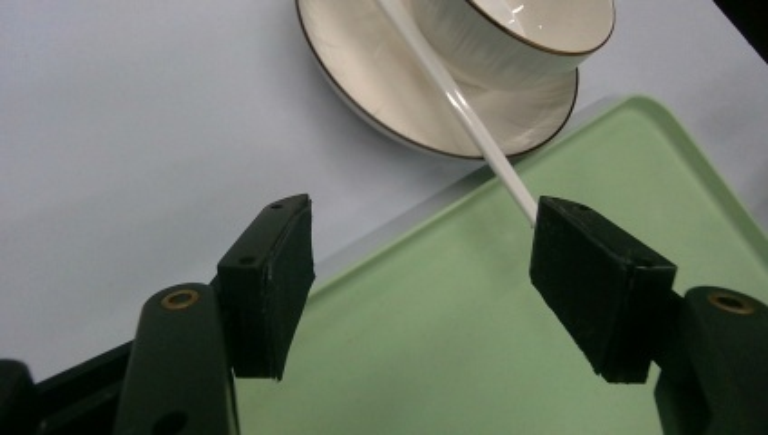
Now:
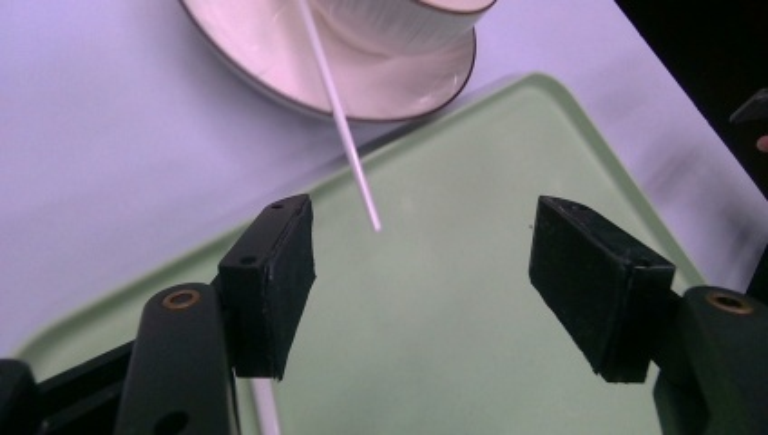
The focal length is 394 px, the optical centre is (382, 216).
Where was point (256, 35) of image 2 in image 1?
[366, 72]
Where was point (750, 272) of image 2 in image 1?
out of view
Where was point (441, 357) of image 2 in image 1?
[541, 392]
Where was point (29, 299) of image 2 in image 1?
hidden
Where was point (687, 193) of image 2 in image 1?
out of view
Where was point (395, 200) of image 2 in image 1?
[496, 232]
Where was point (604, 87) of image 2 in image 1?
[709, 104]
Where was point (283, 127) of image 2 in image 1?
[391, 161]
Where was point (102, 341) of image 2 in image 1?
hidden
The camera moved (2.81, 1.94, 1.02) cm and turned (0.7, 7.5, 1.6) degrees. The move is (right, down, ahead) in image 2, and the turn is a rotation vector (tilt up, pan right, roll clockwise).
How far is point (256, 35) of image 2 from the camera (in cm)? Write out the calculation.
Same point in image 1: (366, 72)
Lens distortion: small
Corrected for the turn = (366, 72) rotated by (-0.7, -7.5, -1.6) degrees = (310, 77)
Shift in x = 310 - 256 = 54 px
Pixels from centre = 310 - 382 = -72 px
Depth = (focal length × move right - pixels from centre × move ahead) / shift = (394 × 2.81 - (-72) × 1.02) / 54 = (1107.14 - (-73.44)) / 54 = 1180.58 / 54 = 21.9 cm
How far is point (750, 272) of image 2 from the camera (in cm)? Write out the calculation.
Same point in image 1: out of view, so can't triangulate
Depth by eye ≈ 35.2 cm
